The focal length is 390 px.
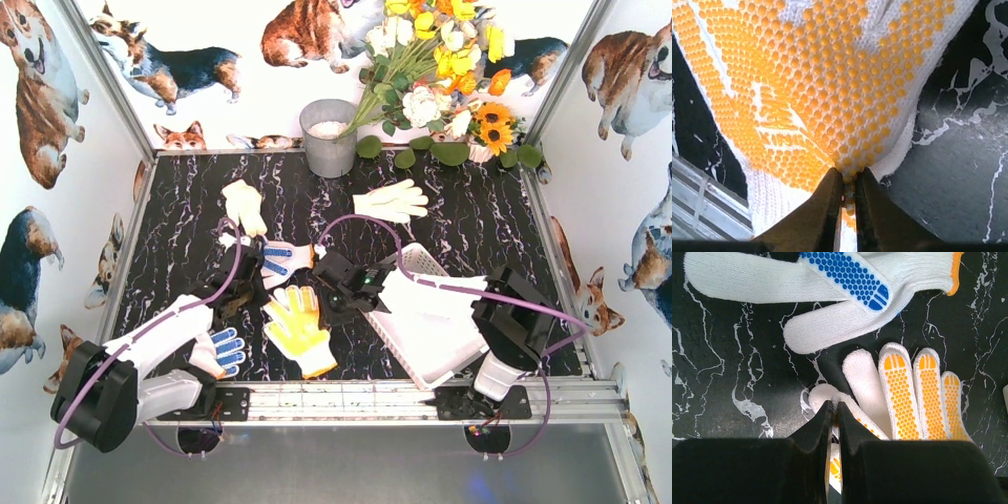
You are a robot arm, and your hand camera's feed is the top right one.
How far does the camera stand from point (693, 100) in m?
0.24

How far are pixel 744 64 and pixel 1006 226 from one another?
0.14m

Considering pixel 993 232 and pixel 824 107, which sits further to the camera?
pixel 993 232

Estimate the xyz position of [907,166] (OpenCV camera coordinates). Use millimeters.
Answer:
(33, 20, 189)

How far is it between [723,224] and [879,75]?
7.96 inches

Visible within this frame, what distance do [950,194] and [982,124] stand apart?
4.2 centimetres

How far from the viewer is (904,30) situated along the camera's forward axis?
129mm

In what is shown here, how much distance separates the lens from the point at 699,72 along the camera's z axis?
160mm

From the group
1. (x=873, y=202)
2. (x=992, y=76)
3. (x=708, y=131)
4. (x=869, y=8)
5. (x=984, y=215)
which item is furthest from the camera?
(x=708, y=131)

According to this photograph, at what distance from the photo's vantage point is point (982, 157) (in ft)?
0.55

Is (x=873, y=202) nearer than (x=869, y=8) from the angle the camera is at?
Yes

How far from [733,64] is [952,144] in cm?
10.0

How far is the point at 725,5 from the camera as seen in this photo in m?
0.14

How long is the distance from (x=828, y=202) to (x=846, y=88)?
0.05 m

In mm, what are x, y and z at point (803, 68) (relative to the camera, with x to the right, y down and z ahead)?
(-13, -21, 139)

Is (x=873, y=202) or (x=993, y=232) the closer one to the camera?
(x=873, y=202)

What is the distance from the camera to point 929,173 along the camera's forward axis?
0.18 m

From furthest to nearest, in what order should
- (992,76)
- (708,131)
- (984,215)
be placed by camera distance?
(708,131) → (984,215) → (992,76)

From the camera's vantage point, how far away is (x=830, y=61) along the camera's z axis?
13.6cm

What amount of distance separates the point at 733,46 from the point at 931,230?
0.13 metres

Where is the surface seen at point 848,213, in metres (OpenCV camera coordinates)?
(0.003, 0.030, 0.131)

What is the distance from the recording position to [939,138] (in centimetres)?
17.4

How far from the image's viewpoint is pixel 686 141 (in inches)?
10.25
